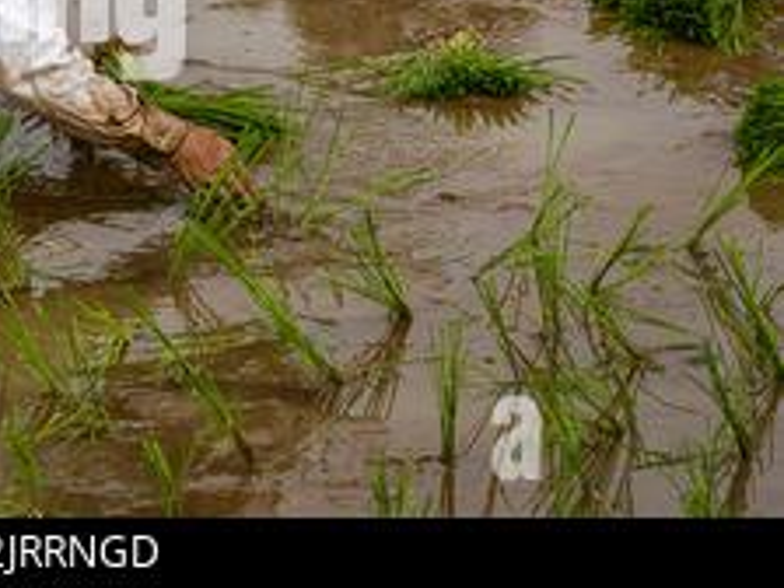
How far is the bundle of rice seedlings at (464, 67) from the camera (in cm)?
1121.1
